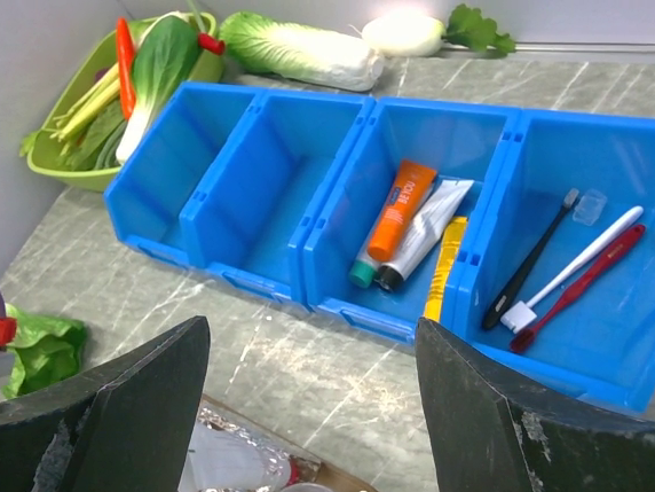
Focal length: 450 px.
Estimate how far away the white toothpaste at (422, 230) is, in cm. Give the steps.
Physical size ≈ 3.7 cm
Endpoints: (411, 223), (438, 240)
Size in the image = √((438 - 411)² + (240 - 223)²) = 32 px
Distance = focal length × physical size / size in the image = 450 × 3.7 / 32 = 52.0 cm
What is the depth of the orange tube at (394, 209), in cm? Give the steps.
Physical size ≈ 3.3 cm
Endpoints: (385, 205), (412, 218)
Size in the image = √((412 - 385)² + (218 - 205)²) = 30 px
Distance = focal length × physical size / size in the image = 450 × 3.3 / 30 = 49.5 cm
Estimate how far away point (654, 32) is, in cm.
55.2
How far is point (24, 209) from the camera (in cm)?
79.8
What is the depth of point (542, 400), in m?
0.081
